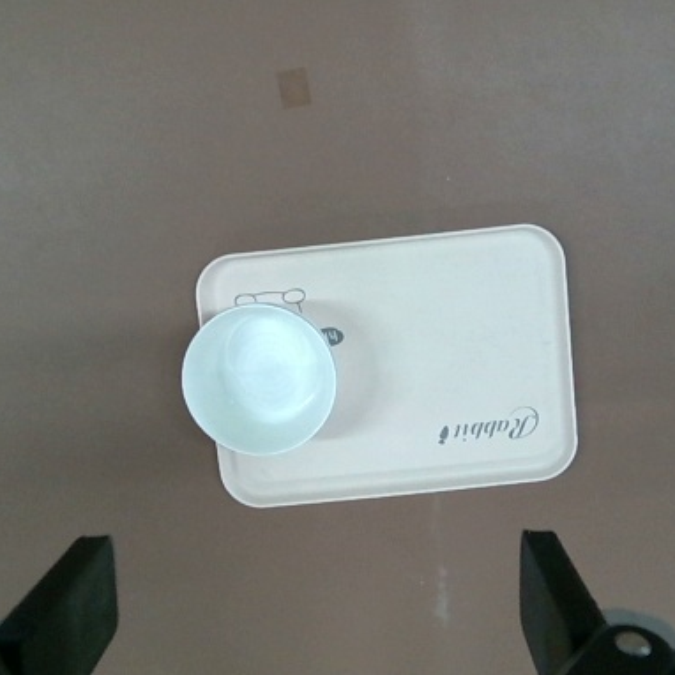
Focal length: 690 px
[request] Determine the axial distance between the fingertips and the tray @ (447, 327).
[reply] ~41.2 centimetres
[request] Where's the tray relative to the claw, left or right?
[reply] right
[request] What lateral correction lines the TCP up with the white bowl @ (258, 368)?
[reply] left 7.8 centimetres
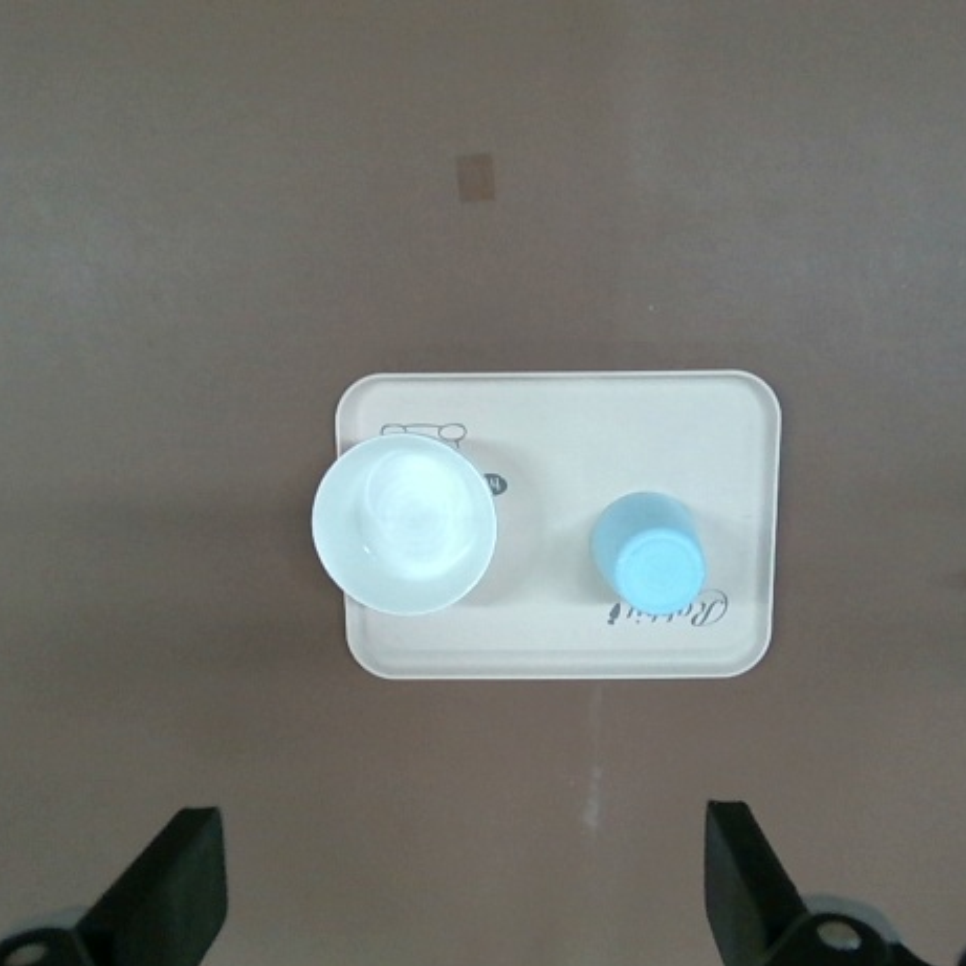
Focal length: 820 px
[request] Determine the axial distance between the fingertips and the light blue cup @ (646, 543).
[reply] ~33.1 centimetres
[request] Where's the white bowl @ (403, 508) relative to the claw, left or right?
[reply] left
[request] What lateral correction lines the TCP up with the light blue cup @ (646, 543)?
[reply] right 8.6 centimetres
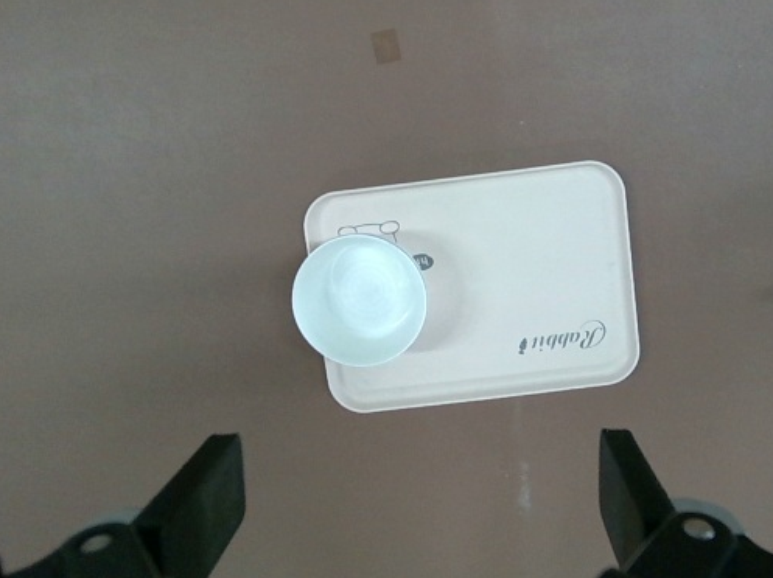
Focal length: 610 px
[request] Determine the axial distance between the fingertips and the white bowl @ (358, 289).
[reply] ~40.5 centimetres
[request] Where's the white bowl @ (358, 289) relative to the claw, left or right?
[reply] left
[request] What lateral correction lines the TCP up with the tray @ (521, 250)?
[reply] right 6.7 centimetres
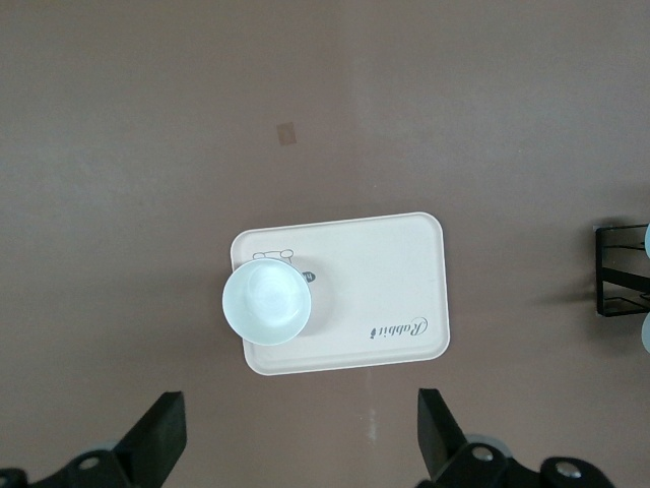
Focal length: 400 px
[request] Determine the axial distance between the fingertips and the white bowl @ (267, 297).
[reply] ~40.1 centimetres
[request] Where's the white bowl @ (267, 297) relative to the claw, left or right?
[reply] left
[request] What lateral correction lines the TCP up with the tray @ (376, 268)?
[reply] right 8.0 centimetres
